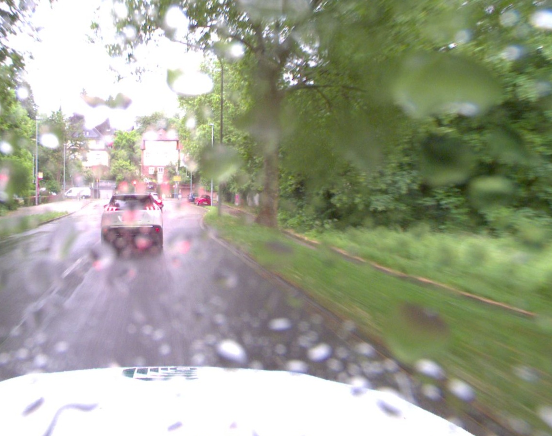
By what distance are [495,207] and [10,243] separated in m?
22.6

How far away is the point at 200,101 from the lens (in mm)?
54025

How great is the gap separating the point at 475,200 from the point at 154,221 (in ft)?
89.6

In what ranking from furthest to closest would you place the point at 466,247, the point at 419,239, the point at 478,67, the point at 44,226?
the point at 478,67, the point at 419,239, the point at 466,247, the point at 44,226

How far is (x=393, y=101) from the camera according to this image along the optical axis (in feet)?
64.2

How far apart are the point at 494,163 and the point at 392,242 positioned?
10869mm

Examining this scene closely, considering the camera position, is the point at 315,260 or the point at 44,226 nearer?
the point at 315,260

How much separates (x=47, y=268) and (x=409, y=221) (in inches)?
1029

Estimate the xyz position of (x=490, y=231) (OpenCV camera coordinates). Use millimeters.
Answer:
(10254, 552, 27338)

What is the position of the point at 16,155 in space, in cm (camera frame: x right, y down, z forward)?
(-1938, -456, 3138)

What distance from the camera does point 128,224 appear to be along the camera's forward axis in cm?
1193

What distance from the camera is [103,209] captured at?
12217 millimetres

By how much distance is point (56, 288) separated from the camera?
6842 millimetres

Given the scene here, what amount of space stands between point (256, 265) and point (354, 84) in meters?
14.4

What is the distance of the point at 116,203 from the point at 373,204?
19.3m

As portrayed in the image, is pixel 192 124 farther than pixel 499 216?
Yes

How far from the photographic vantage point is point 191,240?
1454 centimetres

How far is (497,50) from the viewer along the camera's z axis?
9.12m

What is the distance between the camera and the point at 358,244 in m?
25.8

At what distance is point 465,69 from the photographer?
26.1 m

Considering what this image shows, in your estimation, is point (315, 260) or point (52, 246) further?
point (52, 246)

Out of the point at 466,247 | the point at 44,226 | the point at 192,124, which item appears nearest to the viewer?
the point at 44,226

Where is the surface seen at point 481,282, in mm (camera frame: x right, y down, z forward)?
(5926, 1889, 16562)
